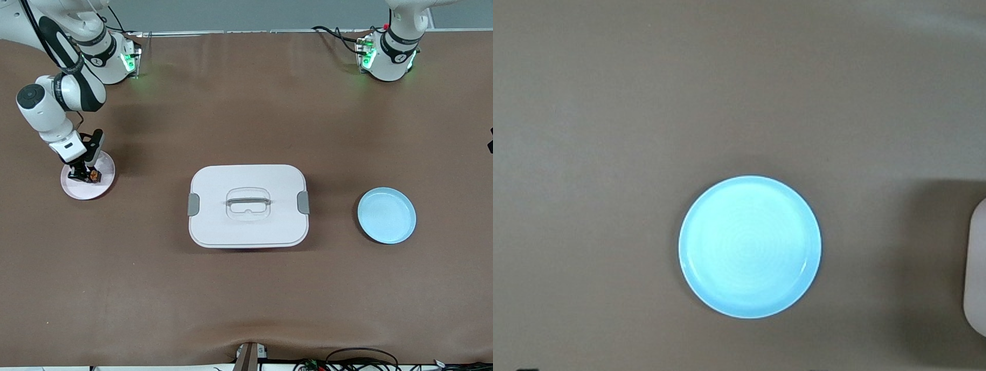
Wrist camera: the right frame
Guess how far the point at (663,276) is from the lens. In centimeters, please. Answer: Roughly 59.3 cm from the viewpoint.
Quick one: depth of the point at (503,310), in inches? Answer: 22.3 in.
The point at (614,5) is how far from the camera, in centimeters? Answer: Its depth is about 60.5 cm.
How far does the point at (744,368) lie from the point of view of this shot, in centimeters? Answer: Depth: 59.9 cm.
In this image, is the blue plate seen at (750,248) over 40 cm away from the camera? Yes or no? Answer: Yes
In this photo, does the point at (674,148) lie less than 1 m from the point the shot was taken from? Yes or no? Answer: Yes
